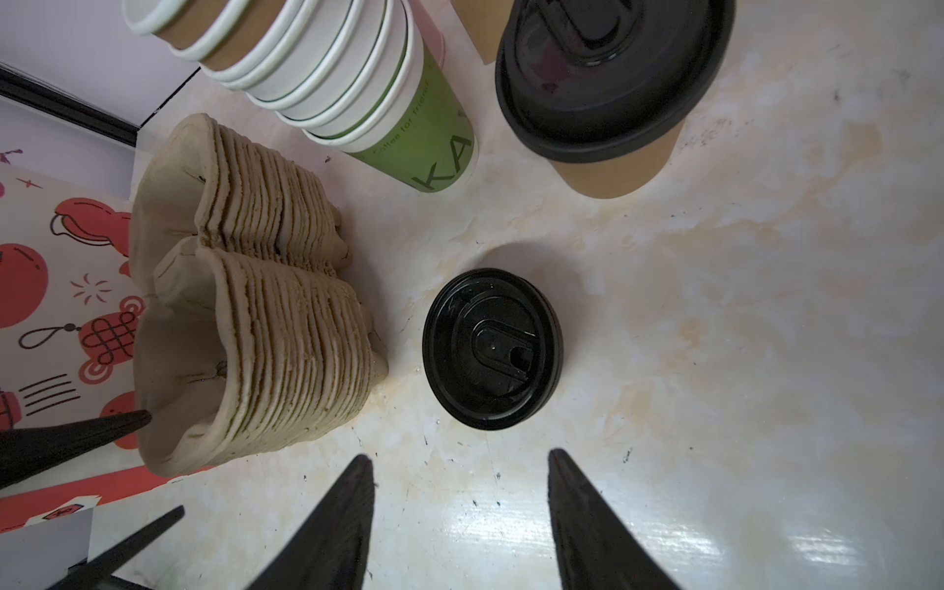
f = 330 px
Prompt: Which lateral direction should the end effector move to line up with the cup?
Response: Left

Prompt: On screen, must the black lid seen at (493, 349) move down or up to reach the cup?
Response: Up

Prompt: In this photo, is the black lid on the right or the left side of the gripper?
Response: Right

Prompt: Would the gripper's fingertips be past the cup after a 30 centimeters push forward?
Response: Yes

